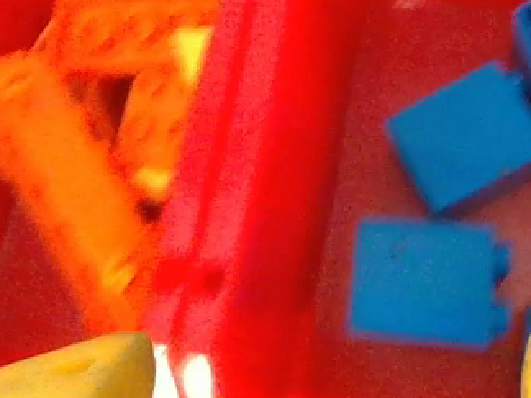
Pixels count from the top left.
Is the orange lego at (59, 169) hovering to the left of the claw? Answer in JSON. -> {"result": true}
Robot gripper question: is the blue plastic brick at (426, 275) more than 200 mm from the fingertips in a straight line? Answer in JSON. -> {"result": false}
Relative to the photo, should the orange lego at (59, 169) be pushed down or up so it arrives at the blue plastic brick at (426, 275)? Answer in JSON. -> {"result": "down"}
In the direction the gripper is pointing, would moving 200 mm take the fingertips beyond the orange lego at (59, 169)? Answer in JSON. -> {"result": true}
